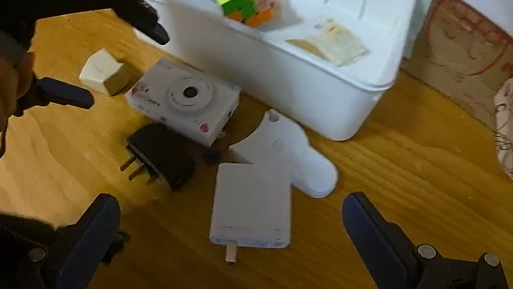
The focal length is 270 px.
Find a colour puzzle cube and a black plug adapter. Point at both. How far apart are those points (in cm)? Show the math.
Colour puzzle cube: at (241, 4), depth ≈ 28.7 cm
Black plug adapter: at (162, 158), depth ≈ 20.3 cm
Offset across the image ≈ 17.3 cm
Depth offset = 28.7 - 20.3 = 8.4 cm
Distance = √(offset across the image² + depth offset²) = √(17.3² + 8.4²) = 19.2 cm
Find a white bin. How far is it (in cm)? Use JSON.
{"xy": [293, 80], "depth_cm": 20.4}
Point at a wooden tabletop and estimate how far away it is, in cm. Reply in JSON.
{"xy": [330, 282], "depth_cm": 16.2}
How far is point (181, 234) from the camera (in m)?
0.189
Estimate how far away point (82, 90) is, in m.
0.206
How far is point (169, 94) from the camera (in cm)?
21.9
